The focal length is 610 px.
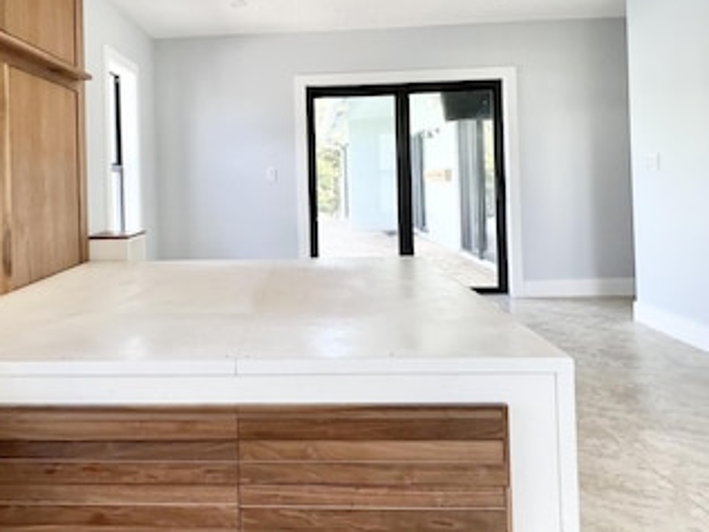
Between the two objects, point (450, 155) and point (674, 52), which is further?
point (450, 155)

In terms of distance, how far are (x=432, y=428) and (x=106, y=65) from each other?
3.63 metres

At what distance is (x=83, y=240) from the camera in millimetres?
3688

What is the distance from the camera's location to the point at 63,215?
3.37 metres

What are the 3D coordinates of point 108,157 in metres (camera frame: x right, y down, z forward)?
(-1.85, -0.81, 4.27)

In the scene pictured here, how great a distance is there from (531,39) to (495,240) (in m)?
1.91

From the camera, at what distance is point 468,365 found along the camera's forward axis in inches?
69.0

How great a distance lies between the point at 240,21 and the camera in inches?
194

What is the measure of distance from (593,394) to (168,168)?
4.02m

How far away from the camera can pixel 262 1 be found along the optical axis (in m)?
4.36

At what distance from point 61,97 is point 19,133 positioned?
588 millimetres

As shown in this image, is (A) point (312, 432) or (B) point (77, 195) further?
(B) point (77, 195)

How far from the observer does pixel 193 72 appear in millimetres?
5505

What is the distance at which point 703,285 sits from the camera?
4.36 m

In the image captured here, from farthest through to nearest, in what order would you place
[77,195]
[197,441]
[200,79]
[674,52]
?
1. [200,79]
2. [674,52]
3. [77,195]
4. [197,441]

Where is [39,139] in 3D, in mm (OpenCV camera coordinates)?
(-1694, -669, 2990)

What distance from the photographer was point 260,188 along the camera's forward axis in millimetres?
5766

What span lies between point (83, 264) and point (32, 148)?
928 millimetres

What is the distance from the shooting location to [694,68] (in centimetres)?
414

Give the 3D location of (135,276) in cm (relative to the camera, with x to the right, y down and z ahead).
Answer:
(-118, 5, 316)

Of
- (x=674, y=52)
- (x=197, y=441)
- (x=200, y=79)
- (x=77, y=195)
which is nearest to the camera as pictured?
(x=197, y=441)

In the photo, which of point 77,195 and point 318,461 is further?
point 77,195

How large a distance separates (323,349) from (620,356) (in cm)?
295
